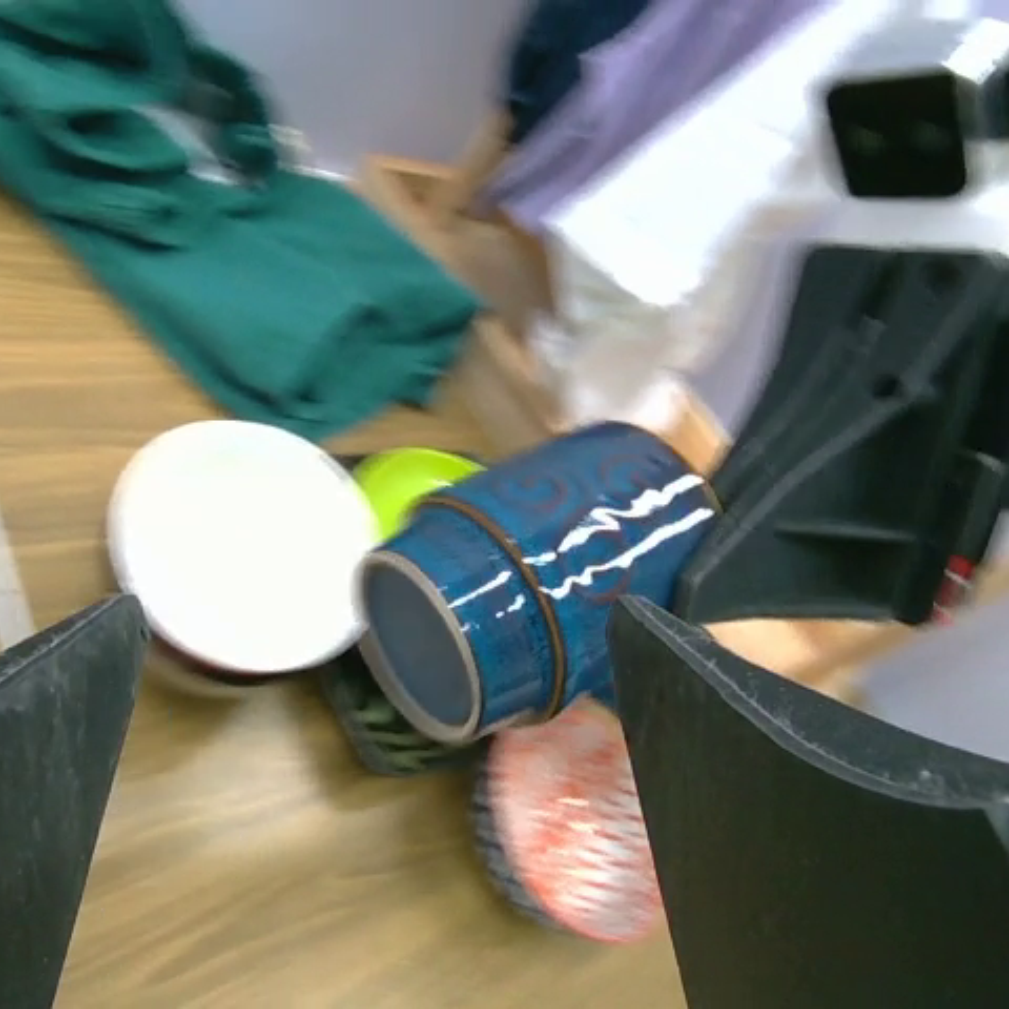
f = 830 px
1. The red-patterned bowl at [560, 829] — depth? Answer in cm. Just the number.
40.6
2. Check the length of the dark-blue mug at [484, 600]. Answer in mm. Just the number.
101
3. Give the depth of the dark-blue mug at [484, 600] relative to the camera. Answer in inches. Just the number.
7.4
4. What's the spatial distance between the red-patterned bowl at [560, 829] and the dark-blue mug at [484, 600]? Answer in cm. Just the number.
26.4
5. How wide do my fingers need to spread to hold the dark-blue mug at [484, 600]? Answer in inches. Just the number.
2.4
